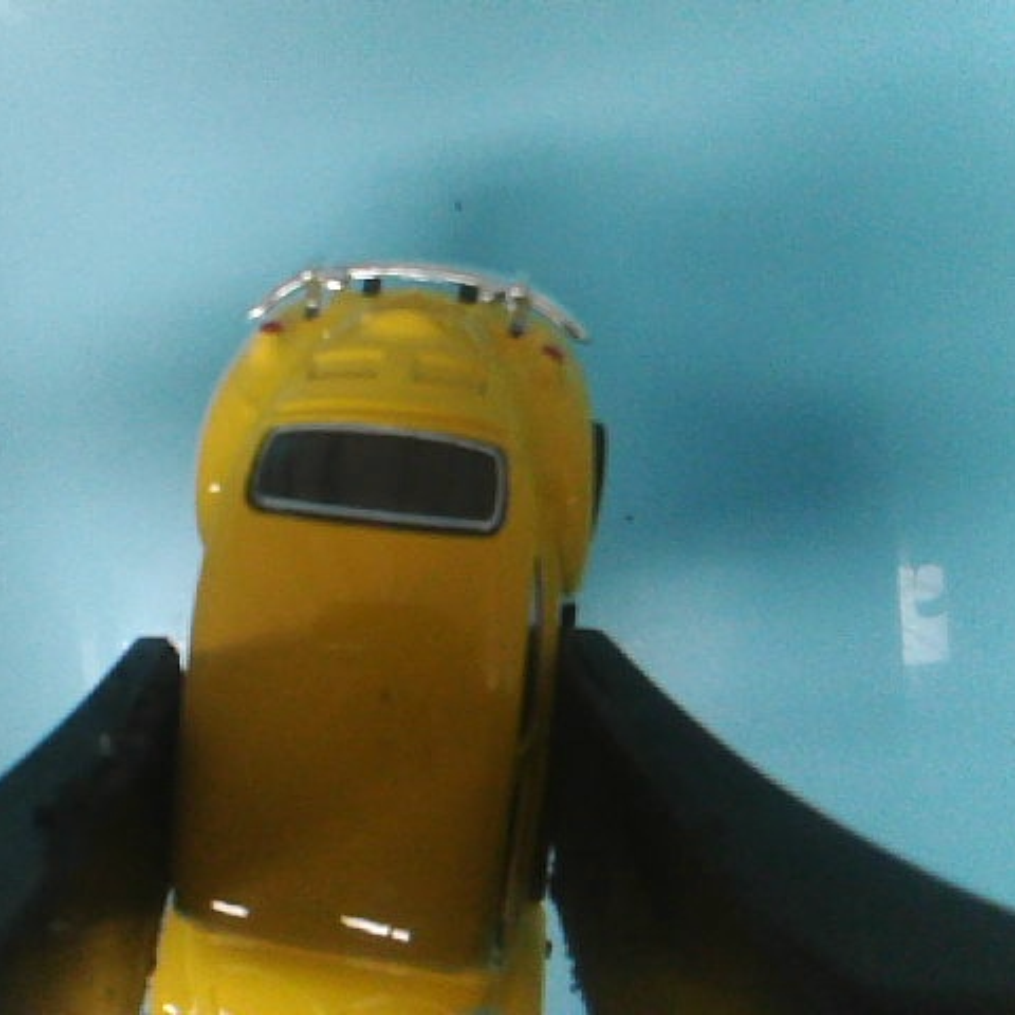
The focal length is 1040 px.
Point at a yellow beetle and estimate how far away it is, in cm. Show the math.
Pixel: (402, 455)
Endpoints: (192, 630), (553, 663)
Size in pixels = sqrt((553 - 192)^2 + (663 - 630)^2) = 363 px
Physical size: about 3.6 cm
Depth = focal length * physical size / size in pixels = 1040 * 3.6 / 363 = 10.3 cm
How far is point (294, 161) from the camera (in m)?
0.198
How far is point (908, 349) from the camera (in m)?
0.183
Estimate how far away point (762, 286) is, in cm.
18.6
